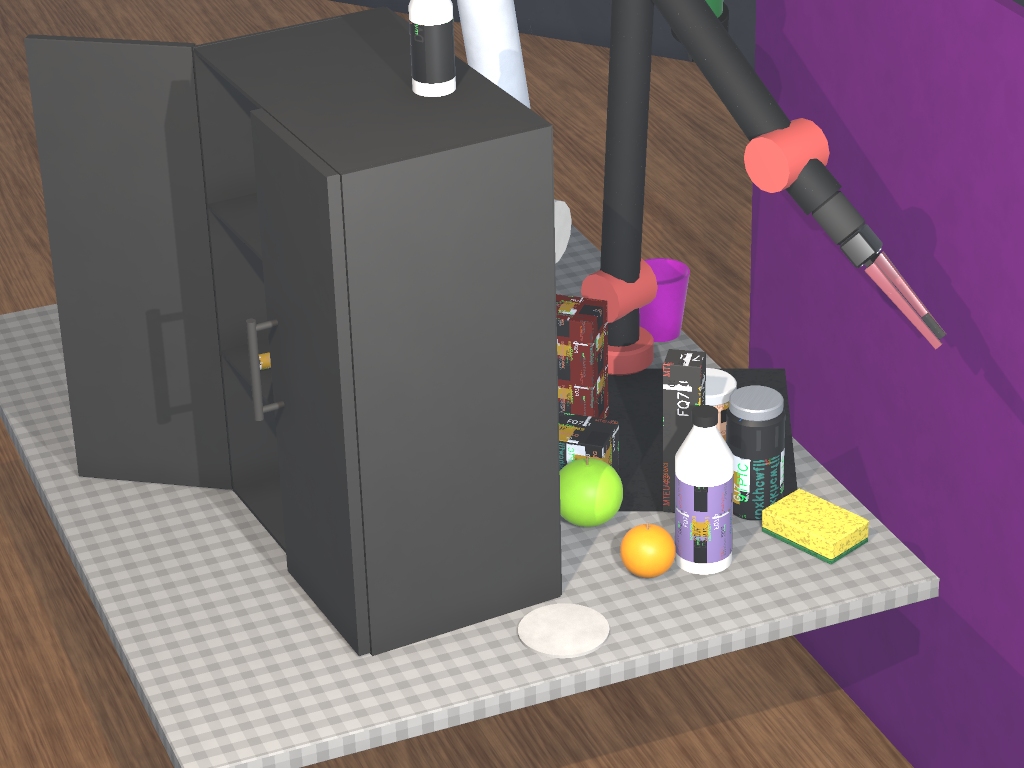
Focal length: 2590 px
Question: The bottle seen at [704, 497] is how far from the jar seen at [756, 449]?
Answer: around 0.13 m

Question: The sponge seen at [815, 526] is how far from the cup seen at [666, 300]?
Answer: around 0.54 m

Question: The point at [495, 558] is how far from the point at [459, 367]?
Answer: around 0.26 m

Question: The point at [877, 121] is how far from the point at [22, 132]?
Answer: around 3.07 m

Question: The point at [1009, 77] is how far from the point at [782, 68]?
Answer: around 0.64 m

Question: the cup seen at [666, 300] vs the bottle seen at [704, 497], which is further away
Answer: the cup

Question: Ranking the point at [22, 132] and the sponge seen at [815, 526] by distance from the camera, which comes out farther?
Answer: the point at [22, 132]

